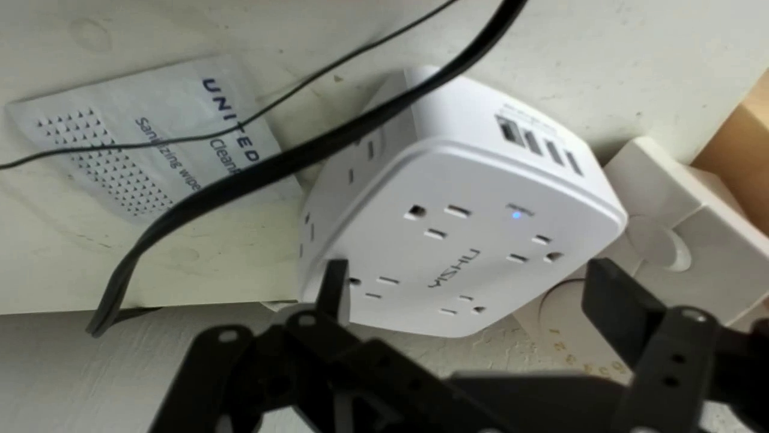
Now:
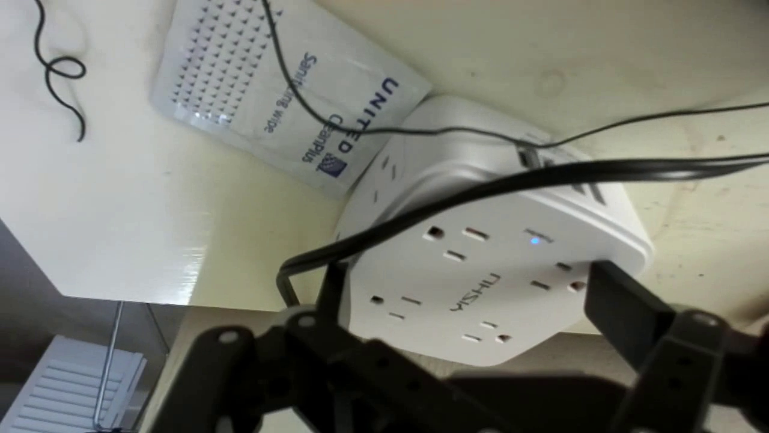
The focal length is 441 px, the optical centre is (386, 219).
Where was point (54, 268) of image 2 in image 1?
out of view
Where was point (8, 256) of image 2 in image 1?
out of view
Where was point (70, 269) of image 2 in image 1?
out of view
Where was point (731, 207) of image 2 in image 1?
hidden
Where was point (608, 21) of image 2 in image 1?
out of view
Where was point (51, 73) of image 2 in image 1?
out of view
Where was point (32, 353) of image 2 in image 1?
out of view
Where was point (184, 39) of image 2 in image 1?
out of view
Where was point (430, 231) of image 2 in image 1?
moved
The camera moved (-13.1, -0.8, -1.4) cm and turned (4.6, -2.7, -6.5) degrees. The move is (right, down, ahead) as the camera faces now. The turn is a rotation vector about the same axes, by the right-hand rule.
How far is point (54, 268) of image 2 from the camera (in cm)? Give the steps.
Same point in image 1: out of view, so can't triangulate
Depth by eye ≈ 23.3 cm
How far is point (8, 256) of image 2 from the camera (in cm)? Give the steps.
Same point in image 1: out of view, so can't triangulate
Depth by eye ≈ 128.6 cm
